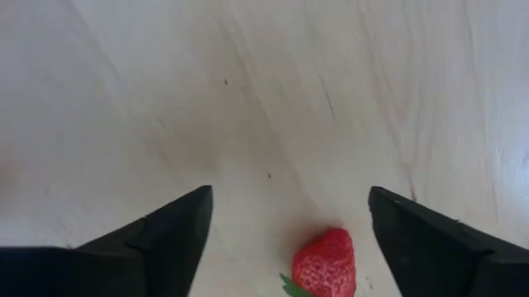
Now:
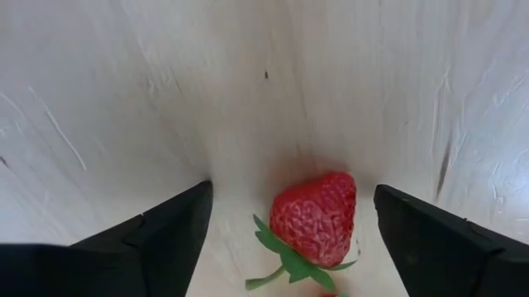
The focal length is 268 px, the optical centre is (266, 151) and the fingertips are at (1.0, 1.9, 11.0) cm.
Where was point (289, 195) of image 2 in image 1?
[301, 254]
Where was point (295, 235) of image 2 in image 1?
[311, 283]
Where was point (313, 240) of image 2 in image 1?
[324, 285]
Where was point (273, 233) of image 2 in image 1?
[295, 284]
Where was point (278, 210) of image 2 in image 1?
[296, 267]
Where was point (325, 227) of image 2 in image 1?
[332, 273]
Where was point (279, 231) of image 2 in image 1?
[299, 282]
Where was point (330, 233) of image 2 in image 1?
[336, 277]
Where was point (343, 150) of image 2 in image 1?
[335, 206]
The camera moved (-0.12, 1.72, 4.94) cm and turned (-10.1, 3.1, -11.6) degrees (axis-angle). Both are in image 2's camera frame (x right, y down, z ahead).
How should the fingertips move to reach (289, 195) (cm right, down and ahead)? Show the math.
Match in image 1: (301, 254)
Lens distortion: too large to triangulate
Depth by eye ~ 10.2 cm
Right of the camera = (x - centre x) * depth / focal length = (289 - 266) * 10.2 / 268 = 0.9 cm
Down from the camera = (y - centre y) * depth / focal length = (195 - 151) * 10.2 / 268 = 1.7 cm
Offset = (right, down, depth) - fingertips = (0.9, 1.7, 10.2) - (1.0, 1.9, 11.0) = (-0.1, -0.2, -0.8) cm
Between the fingers? yes
